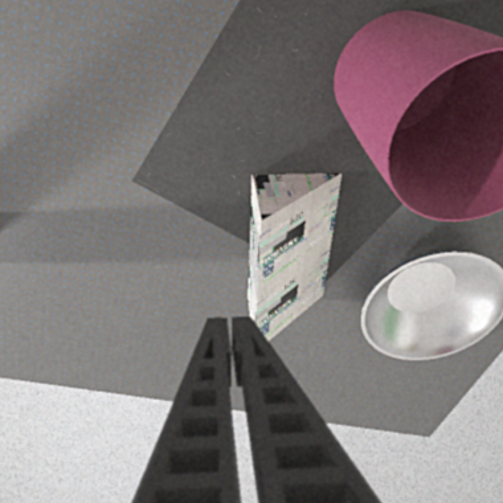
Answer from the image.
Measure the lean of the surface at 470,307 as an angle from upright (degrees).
49
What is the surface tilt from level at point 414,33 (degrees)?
89
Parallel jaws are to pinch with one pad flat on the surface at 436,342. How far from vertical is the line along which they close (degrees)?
50
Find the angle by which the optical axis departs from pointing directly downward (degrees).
36
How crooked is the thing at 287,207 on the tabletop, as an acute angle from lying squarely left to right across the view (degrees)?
88
